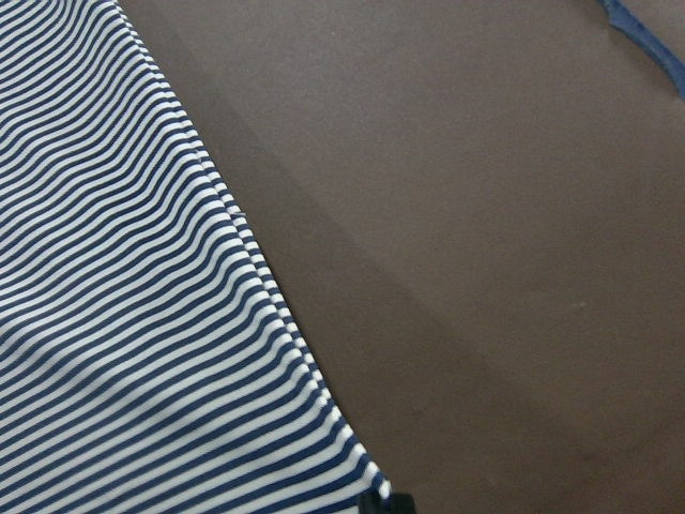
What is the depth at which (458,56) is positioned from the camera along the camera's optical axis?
0.22 meters

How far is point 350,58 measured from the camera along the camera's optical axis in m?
0.23

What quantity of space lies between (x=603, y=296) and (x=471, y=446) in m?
0.08

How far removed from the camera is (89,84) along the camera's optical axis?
242 mm

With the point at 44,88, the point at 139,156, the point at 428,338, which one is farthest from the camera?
the point at 44,88

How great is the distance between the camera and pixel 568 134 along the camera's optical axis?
20.5 cm

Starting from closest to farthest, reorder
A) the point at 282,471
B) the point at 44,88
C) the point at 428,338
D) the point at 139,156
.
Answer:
the point at 282,471 < the point at 428,338 < the point at 139,156 < the point at 44,88

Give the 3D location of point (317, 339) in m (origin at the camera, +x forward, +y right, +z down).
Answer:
(0.209, -0.011, 0.036)

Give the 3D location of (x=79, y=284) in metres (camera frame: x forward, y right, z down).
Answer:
(0.220, -0.117, 0.013)

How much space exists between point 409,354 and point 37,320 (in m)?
0.16

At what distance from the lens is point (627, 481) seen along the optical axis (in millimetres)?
180

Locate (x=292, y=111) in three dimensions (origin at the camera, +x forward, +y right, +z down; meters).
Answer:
(0.230, -0.024, -0.067)

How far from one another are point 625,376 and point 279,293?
135 mm

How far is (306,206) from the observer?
0.723 feet

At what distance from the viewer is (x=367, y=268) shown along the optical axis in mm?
211

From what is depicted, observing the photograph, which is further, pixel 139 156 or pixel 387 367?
pixel 139 156

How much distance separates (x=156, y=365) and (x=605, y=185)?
194mm

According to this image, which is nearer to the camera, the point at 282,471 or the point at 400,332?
the point at 282,471

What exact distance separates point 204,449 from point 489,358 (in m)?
0.12

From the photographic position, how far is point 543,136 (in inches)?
8.16

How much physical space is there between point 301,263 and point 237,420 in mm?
69

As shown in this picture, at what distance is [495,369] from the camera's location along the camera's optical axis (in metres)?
0.20

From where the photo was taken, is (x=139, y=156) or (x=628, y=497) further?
(x=139, y=156)
